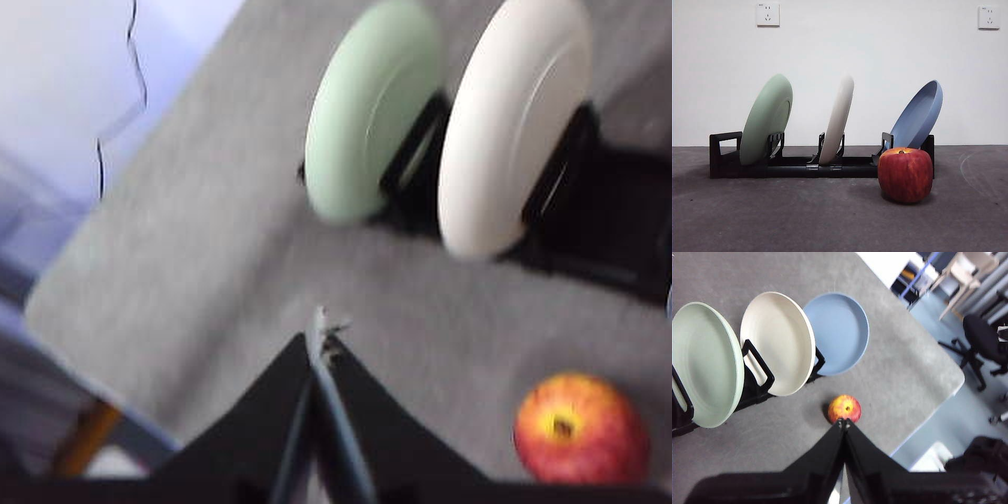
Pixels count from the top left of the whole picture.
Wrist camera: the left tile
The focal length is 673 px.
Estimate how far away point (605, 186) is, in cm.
52.4
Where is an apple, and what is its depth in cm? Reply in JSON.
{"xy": [578, 429], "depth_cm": 38.1}
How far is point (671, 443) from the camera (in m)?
0.41
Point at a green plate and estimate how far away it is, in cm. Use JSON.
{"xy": [373, 104], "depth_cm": 51.2}
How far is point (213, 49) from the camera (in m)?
1.05
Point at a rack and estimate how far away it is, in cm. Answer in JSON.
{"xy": [620, 199], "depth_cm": 51.2}
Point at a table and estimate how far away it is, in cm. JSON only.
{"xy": [217, 297], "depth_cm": 71.6}
